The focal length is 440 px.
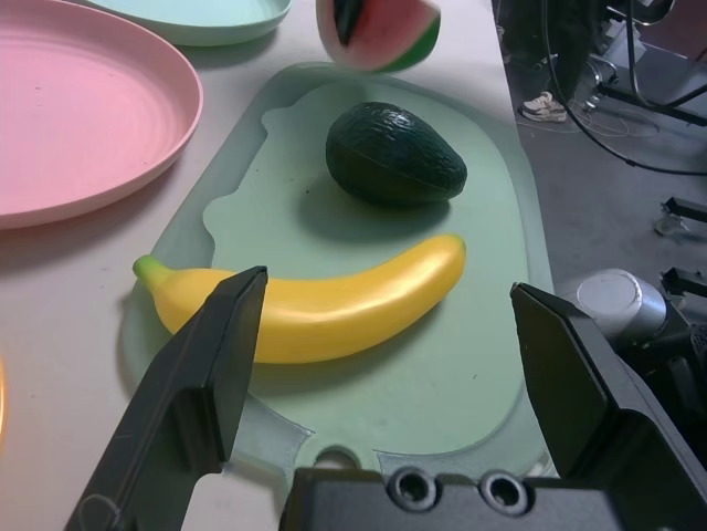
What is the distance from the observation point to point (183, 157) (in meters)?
0.27

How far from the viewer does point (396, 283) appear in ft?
0.67

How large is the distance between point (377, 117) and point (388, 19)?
10.3cm

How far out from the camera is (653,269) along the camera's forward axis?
145.2 cm

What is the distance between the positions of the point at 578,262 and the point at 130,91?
1429 millimetres

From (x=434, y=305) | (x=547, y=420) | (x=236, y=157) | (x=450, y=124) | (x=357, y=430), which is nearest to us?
(x=547, y=420)

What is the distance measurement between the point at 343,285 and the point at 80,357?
0.371ft

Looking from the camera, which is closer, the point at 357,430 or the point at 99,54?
the point at 357,430

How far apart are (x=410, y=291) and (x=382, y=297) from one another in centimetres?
1.6

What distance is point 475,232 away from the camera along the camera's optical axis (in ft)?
0.91

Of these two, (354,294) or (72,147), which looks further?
(72,147)

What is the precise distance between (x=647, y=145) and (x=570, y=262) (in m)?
1.09

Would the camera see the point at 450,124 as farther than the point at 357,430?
Yes

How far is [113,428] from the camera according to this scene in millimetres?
164

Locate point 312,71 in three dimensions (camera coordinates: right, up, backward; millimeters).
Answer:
(-34, 168, -370)

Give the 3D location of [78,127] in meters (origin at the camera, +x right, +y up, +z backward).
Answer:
(-0.162, 0.084, -0.257)

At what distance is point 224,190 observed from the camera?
256 millimetres

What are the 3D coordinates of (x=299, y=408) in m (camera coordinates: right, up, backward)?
(-0.022, -0.058, -0.182)

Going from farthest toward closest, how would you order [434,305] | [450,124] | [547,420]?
[450,124] > [434,305] > [547,420]

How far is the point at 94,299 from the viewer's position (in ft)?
0.64

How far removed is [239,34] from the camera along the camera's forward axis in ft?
1.11

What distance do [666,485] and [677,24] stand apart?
3.26 meters

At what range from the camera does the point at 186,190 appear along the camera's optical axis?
251 millimetres
